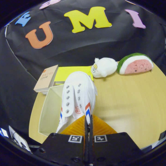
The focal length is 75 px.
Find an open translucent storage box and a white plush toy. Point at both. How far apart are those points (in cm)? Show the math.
Open translucent storage box: pixel (47, 113), depth: about 28.3 cm
White plush toy: pixel (103, 67), depth: about 45.8 cm
Gap across the image: about 39.8 cm
Depth gap = 45.8 - 28.3 = 17.5 cm
Total distance = sqrt(gap across the image^2 + depth gap^2) = sqrt(39.8^2 + 17.5^2) = 43.5 cm
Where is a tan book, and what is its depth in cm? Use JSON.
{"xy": [45, 79], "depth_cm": 49.1}
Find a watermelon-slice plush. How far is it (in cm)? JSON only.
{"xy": [135, 64], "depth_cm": 40.3}
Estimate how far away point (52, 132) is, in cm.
25.7
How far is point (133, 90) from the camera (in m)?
0.399
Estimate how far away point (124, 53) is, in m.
0.645
